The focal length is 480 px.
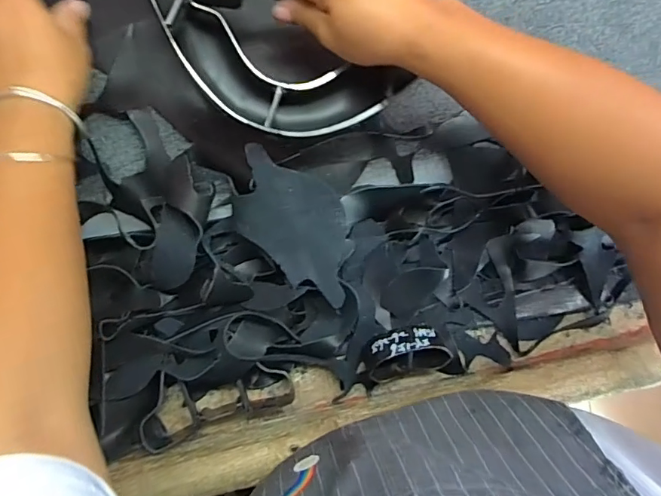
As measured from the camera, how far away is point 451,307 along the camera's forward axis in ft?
1.552

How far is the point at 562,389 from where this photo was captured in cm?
46.0

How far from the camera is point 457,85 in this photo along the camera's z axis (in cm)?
33.0

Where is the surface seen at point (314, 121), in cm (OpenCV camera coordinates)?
(-1.3, -10.7, 40.8)

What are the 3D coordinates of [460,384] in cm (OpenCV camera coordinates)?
(12.7, 13.3, 46.9)

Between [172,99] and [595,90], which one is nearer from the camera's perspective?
[595,90]

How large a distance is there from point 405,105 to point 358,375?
262 mm

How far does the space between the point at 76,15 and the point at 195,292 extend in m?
0.243

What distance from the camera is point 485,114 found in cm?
33.3

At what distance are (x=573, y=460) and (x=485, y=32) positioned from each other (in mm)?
261

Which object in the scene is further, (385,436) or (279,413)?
(279,413)

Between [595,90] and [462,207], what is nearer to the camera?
[595,90]

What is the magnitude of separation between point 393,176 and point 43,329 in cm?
30.6

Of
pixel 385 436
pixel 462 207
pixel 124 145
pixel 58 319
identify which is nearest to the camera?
pixel 385 436

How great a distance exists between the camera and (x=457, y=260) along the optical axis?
18.68 inches

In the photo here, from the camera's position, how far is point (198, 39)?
39.0 centimetres

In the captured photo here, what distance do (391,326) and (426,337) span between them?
0.116ft

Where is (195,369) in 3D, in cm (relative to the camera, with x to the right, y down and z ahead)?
(-11.6, 10.4, 41.2)

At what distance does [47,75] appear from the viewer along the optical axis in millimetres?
331

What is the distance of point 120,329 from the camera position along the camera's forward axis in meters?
0.402

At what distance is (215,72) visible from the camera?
392mm

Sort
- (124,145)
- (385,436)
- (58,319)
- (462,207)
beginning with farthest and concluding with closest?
(462,207)
(124,145)
(58,319)
(385,436)

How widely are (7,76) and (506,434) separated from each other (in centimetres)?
38.9
